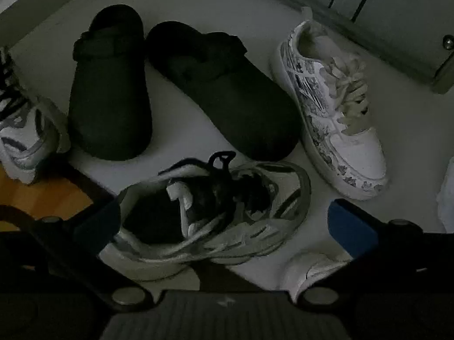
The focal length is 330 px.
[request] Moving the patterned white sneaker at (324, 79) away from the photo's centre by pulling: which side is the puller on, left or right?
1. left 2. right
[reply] 2. right
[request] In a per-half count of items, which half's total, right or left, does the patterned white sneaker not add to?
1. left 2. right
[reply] 1. left
